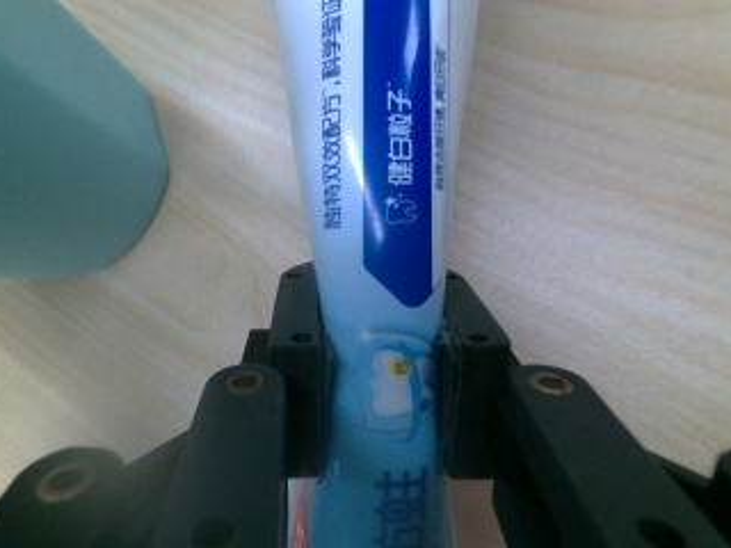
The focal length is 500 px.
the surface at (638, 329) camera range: 12.0 centimetres.
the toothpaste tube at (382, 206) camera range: 7.5 centimetres.
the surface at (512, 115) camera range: 13.1 centimetres.
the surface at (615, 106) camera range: 12.6 centimetres.
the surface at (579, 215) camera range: 12.5 centimetres.
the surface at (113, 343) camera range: 14.7 centimetres.
